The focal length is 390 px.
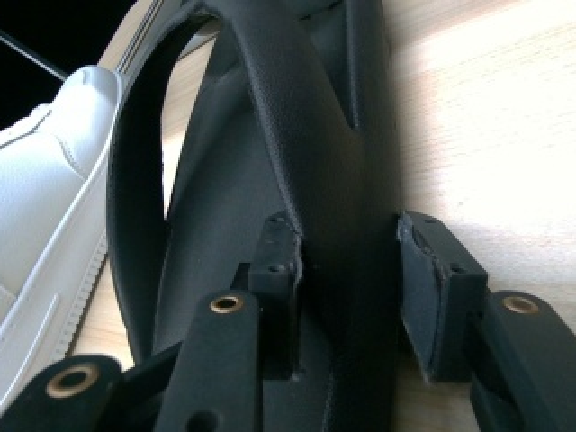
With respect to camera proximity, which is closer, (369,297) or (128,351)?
(369,297)

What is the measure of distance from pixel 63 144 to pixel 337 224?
23.9 centimetres

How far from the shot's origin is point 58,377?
0.189 feet

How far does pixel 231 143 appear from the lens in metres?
0.194

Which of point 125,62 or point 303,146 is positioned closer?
point 303,146

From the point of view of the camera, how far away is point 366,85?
0.386ft

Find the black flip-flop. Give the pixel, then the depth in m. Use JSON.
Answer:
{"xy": [294, 162], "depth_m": 0.087}

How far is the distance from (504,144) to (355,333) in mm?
72

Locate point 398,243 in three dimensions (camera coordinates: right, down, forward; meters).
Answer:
(0.027, 0.007, 0.094)

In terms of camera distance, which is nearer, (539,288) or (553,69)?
(539,288)

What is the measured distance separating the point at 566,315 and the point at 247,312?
7.0cm

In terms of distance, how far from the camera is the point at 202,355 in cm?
5.7

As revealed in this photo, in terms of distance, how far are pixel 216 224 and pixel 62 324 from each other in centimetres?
12.7

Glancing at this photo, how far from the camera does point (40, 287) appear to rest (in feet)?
0.751

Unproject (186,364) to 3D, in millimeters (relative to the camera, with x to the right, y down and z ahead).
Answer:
(-14, 21, 56)

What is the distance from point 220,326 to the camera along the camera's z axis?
0.208ft

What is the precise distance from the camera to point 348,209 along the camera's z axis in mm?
90

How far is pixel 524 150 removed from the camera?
0.341 feet
